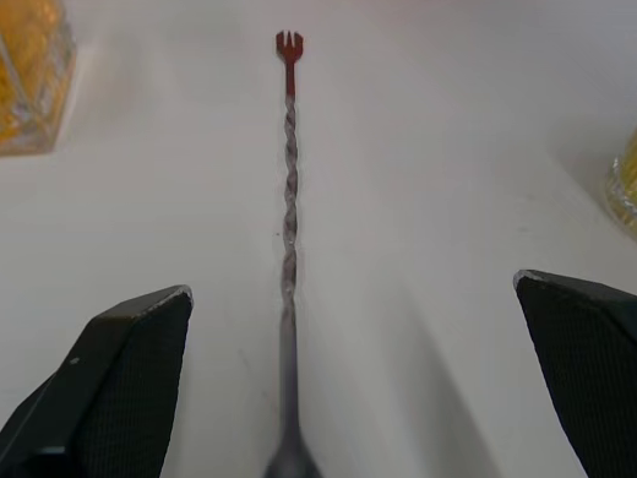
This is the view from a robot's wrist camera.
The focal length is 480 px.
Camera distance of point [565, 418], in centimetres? Around 8.3 cm.
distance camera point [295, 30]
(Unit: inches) That's 10.8 in.
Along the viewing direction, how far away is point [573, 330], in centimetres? The camera is 8.1 cm from point [573, 330].
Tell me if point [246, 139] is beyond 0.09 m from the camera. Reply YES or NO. YES
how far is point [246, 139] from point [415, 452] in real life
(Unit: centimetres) Best guess: 13.8 cm.
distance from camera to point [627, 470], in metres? Maybe 0.068 m.
